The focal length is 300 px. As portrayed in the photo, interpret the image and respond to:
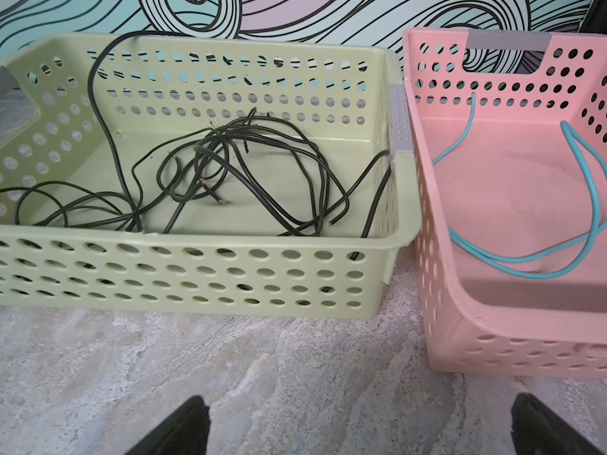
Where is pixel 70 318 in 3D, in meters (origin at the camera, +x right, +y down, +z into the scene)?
(-0.143, 0.055, 0.220)

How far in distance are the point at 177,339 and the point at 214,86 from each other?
0.711 ft

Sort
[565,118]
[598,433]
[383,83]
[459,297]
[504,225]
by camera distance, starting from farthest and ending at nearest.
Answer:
[565,118]
[383,83]
[504,225]
[598,433]
[459,297]

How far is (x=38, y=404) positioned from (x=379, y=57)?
31.3 cm

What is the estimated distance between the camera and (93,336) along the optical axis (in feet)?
0.686

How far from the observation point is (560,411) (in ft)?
0.456

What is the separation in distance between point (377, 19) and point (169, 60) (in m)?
0.236

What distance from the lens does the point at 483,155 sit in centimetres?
27.8

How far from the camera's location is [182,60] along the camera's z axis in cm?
30.0

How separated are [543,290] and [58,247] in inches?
10.84

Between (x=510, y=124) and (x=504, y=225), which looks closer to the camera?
(x=504, y=225)

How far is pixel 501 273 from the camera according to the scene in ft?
0.630

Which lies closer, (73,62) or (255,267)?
(255,267)

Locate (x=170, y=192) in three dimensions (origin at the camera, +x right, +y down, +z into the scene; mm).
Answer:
(-105, -27, 275)

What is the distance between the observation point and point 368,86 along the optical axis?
277 mm

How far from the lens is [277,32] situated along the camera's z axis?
1.294 feet

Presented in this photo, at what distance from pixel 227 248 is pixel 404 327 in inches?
4.60

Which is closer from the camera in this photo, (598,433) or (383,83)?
(598,433)

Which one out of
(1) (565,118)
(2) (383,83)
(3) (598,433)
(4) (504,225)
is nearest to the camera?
(3) (598,433)

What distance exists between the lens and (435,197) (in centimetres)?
13.7

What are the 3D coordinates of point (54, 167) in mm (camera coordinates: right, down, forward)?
(-199, -45, 293)

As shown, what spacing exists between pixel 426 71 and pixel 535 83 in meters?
0.117

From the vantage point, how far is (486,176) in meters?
0.258
